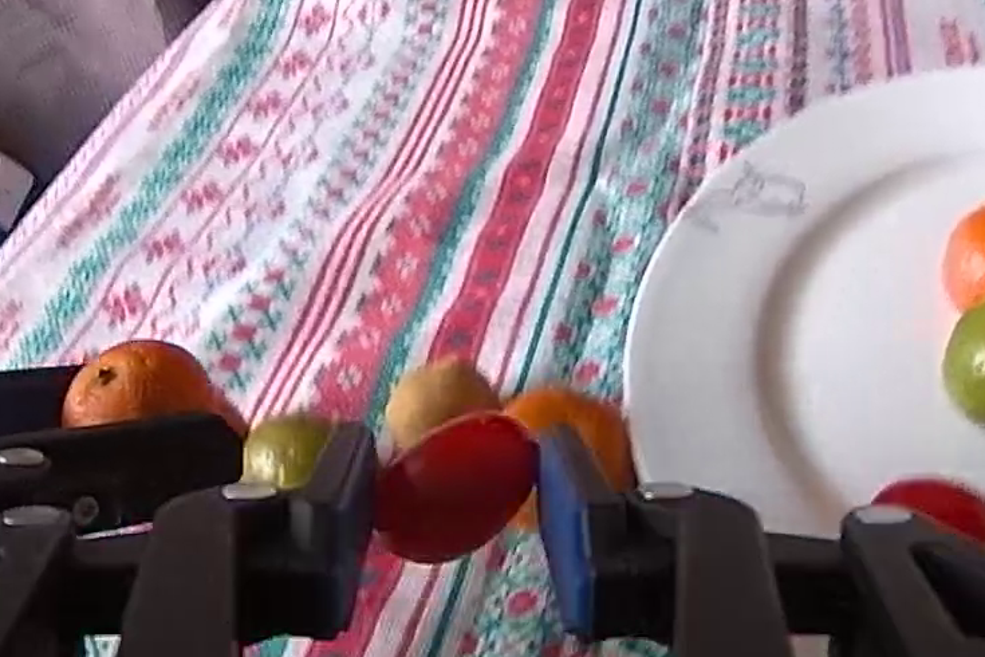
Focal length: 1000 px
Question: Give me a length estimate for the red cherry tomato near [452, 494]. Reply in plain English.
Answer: The longest side of the red cherry tomato near [452, 494] is approximately 2.5 cm.

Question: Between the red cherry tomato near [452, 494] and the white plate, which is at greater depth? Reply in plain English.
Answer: Of the pair the red cherry tomato near [452, 494] and the white plate, the one farther out is the white plate.

